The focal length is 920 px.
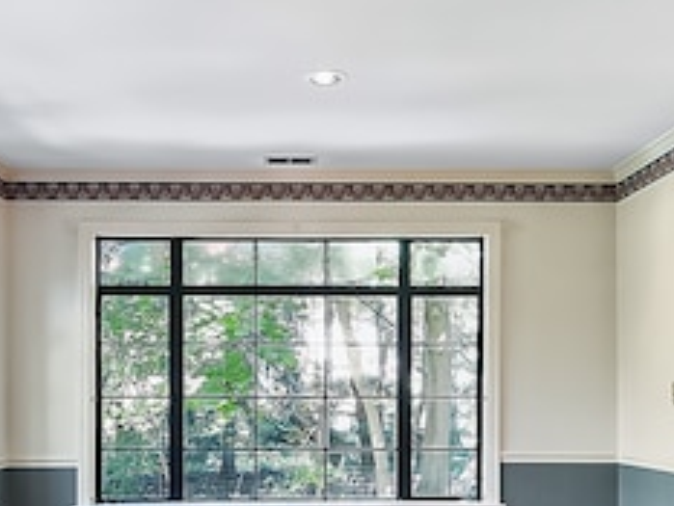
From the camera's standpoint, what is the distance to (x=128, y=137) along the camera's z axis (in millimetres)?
5085

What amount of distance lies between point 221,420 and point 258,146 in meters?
1.74

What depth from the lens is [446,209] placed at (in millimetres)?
5911

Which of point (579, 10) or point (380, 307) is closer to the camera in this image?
point (579, 10)

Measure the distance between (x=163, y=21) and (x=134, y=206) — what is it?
2.49 meters

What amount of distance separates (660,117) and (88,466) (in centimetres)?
383

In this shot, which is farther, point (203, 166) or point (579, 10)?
point (203, 166)

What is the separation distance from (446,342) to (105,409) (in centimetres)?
222

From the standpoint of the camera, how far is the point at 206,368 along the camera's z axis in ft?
19.0

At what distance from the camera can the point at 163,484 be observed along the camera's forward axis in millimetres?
5692

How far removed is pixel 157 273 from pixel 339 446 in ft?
5.26

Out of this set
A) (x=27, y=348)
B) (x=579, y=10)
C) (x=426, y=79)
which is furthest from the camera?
(x=27, y=348)

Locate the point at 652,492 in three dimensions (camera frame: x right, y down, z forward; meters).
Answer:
(1.82, 1.39, 5.22)

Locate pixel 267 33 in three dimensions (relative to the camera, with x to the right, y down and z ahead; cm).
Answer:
(-27, -81, 365)

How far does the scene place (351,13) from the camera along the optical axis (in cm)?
346

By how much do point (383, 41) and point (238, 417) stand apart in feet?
9.36

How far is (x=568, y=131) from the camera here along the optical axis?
199 inches

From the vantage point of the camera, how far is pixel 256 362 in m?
5.81

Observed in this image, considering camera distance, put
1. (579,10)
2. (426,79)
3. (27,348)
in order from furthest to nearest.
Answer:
(27,348)
(426,79)
(579,10)

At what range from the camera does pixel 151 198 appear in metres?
5.87

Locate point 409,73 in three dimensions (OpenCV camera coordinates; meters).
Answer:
(0.30, -0.74, 4.10)

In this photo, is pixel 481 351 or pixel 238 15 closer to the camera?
pixel 238 15

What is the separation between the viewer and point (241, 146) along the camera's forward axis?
5.28m
